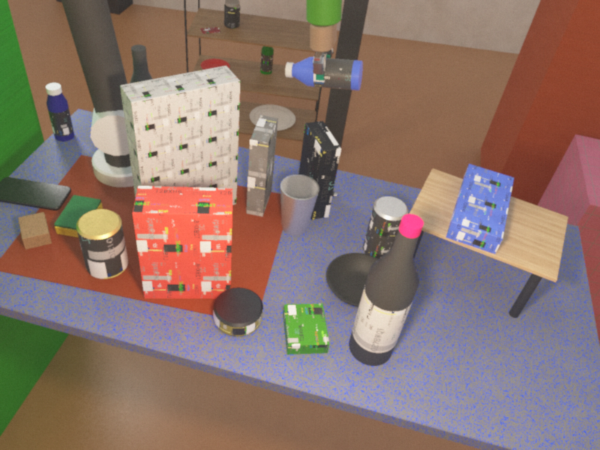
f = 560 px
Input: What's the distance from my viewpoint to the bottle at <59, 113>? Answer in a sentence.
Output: From where the picture was taken, the bottle at <59, 113> is about 1.232 metres away.
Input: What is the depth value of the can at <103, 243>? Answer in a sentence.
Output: Relative to the camera, the can at <103, 243> sits at a depth of 0.943 metres.
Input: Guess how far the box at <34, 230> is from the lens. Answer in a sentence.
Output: The estimated depth of the box at <34, 230> from the camera is 1.037 metres.
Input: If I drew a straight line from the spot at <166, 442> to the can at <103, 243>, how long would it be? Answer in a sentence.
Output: The vector from the spot at <166, 442> to the can at <103, 243> has a length of 0.967 metres.
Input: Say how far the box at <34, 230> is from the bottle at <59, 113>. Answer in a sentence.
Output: Going straight from the box at <34, 230> to the bottle at <59, 113> covers 0.324 metres.
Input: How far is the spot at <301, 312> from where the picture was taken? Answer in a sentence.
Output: By my estimate, the spot at <301, 312> is 0.968 metres from the camera.
